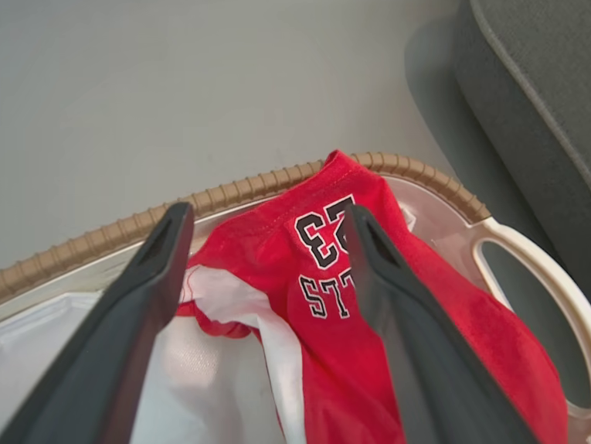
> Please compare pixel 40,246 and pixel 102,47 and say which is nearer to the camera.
Pixel 40,246.
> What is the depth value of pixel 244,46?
38.6 cm.
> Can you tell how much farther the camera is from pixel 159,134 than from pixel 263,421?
8.9 cm.
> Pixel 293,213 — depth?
18.8 cm.
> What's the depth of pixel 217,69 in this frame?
36.7 cm.
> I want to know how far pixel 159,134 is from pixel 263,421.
24.3 cm.
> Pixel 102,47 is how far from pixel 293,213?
28.4 cm.
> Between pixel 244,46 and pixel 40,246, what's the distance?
27.4 cm.
